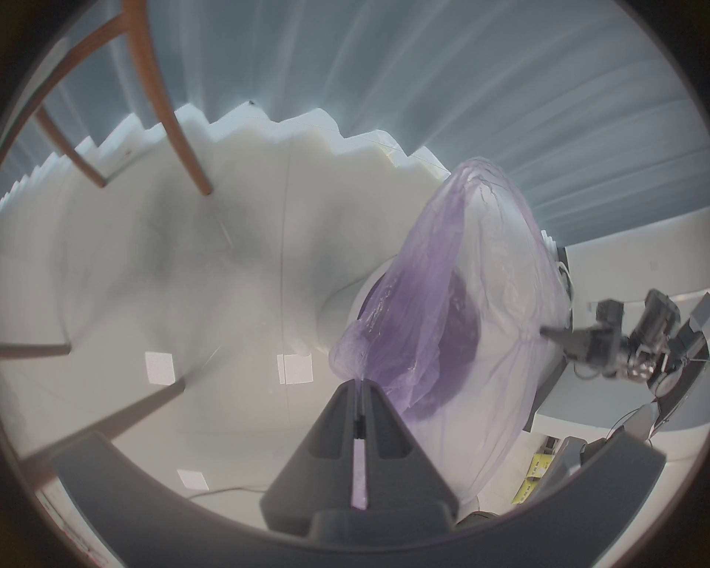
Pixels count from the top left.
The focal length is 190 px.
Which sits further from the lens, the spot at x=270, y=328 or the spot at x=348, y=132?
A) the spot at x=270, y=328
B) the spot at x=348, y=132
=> B
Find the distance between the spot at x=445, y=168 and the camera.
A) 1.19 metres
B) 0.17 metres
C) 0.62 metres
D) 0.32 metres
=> C
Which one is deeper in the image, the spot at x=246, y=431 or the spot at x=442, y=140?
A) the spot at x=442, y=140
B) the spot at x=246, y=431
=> A
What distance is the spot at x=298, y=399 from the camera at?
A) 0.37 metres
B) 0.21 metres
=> A
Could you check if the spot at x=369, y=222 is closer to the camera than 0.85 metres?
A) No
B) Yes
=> B
